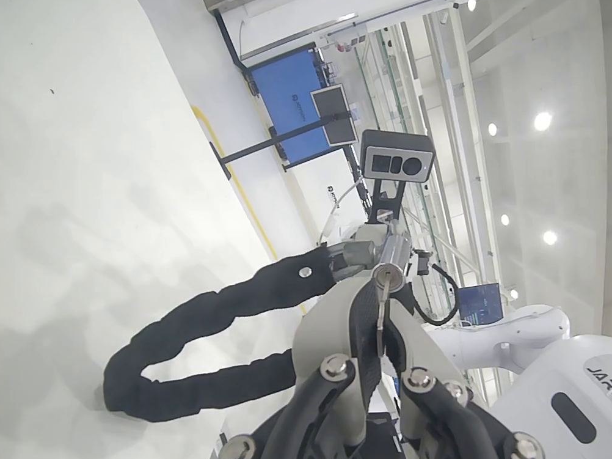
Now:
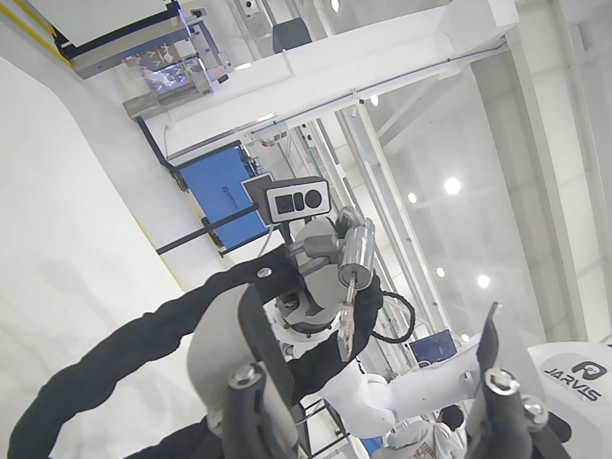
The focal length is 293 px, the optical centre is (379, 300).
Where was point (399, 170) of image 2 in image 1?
[484, 94]
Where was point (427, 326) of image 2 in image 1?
[477, 275]
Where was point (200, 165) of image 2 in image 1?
[273, 67]
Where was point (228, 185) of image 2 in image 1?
[297, 93]
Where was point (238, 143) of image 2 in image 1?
[313, 45]
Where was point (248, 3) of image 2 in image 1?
out of view
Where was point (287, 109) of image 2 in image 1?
[371, 9]
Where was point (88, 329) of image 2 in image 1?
[159, 248]
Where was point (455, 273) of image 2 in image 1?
[521, 223]
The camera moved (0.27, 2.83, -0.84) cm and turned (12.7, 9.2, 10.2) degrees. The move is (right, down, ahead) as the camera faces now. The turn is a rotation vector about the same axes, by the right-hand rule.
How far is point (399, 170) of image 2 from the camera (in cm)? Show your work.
Same point in image 1: (484, 94)
Lens distortion: too large to triangulate
Depth ≈ 566.7 cm
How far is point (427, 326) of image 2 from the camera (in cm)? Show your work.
Same point in image 1: (477, 275)
Lens distortion: small
Without the rotation = (477, 275) rotated by (-12.7, -9.2, -10.2) degrees = (427, 327)
Parallax in y = 327 − 326 = 1 px, too small to triangulate
Depth ≈ 615.8 cm
